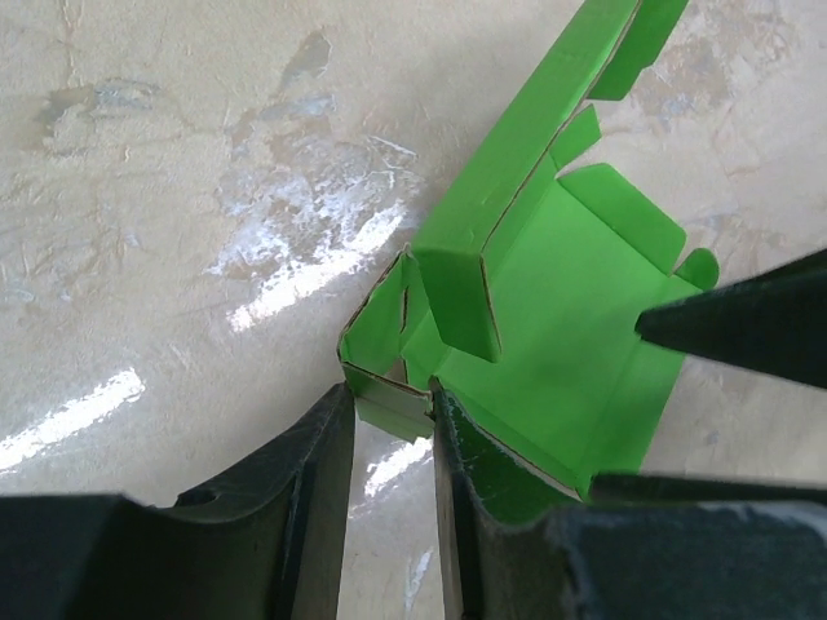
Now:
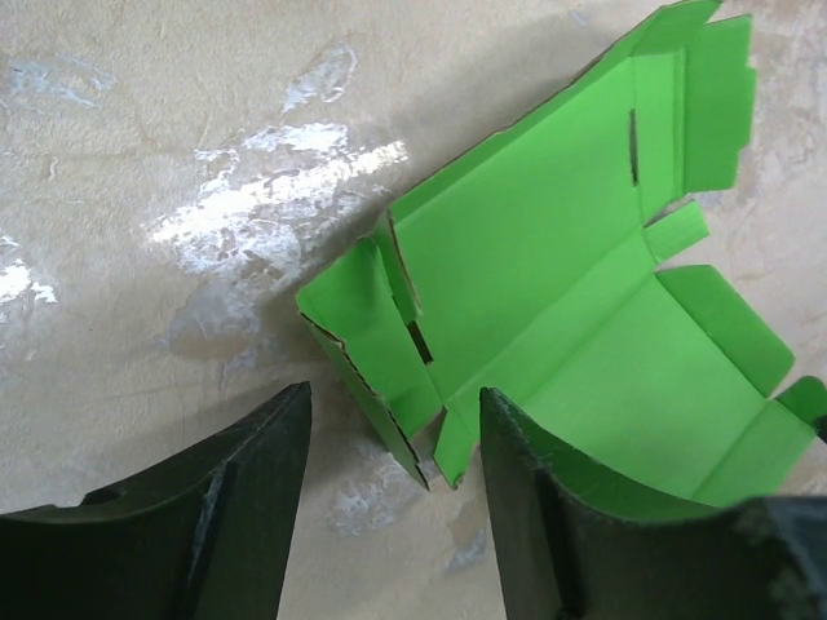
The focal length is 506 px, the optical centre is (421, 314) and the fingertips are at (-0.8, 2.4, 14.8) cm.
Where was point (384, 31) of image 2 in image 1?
[350, 21]
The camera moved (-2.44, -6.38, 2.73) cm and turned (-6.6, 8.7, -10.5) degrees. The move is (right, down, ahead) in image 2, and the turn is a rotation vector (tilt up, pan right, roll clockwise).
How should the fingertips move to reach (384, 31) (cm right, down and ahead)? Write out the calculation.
Match in image 1: (350, 21)
Lens distortion: small
With the camera's turn undone = (350, 21) rotated by (6.6, -8.7, 10.5) degrees = (328, -89)
Parallax in y = -89 - 31 = -120 px
Pixels from centre = -89 - 314 = -403 px
Depth = (focal length · move down - pixels from centre · move ahead) / parallax = (506 · (-6.38) - (-403) · 2.73) / (-120) = (-3228.28 - (-1100.19)) / (-120) = -2128.09 / (-120) = 17.7 cm
Right of the camera = (x - centre x) · depth / focal length = (384 - 421) · 17.7 / 506 = -1.3 cm
Down from the camera = (y - centre y) · depth / focal length = (31 - 314) · 17.7 / 506 = -9.9 cm
From the fingertips = (right, down, depth) - fingertips = (-1.3, -9.9, 17.7) - (-0.8, 2.4, 14.8) = (-0.5, -12.3, 2.9) cm
Between the fingers? no
